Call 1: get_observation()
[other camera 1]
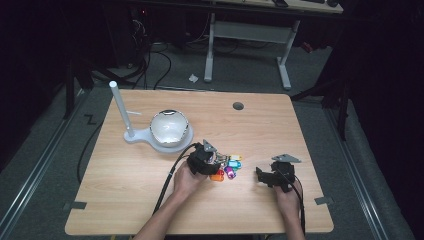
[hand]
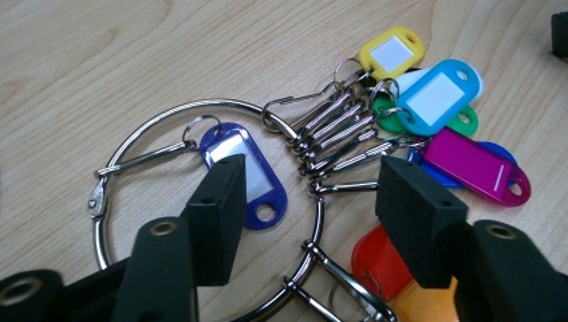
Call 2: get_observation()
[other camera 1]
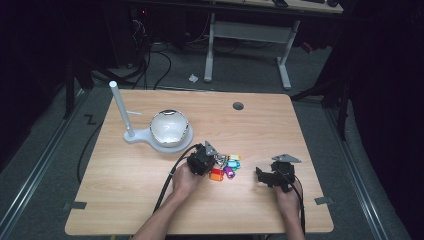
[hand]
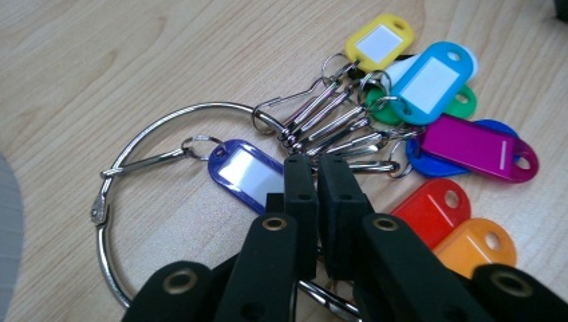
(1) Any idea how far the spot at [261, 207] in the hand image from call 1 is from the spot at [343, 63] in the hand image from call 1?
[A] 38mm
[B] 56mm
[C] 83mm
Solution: C
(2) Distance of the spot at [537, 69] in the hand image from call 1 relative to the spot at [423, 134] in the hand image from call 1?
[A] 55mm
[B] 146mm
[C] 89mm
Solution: C
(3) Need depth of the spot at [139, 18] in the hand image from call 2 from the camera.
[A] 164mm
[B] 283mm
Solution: A
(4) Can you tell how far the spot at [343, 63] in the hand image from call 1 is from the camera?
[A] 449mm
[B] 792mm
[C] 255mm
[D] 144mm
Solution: D
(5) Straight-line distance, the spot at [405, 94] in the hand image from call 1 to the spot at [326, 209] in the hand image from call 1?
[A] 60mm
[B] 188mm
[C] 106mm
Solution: A
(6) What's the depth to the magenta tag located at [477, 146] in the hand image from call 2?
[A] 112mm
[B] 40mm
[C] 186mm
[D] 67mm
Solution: A
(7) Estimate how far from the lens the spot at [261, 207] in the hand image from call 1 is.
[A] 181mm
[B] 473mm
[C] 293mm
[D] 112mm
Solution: D
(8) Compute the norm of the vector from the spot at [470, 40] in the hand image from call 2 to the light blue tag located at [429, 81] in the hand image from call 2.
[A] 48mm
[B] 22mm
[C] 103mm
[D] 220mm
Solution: A
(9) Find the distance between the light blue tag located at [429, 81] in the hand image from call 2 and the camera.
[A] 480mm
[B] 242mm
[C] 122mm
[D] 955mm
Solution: C
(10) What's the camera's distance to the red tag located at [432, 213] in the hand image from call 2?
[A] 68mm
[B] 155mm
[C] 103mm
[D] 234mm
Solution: C
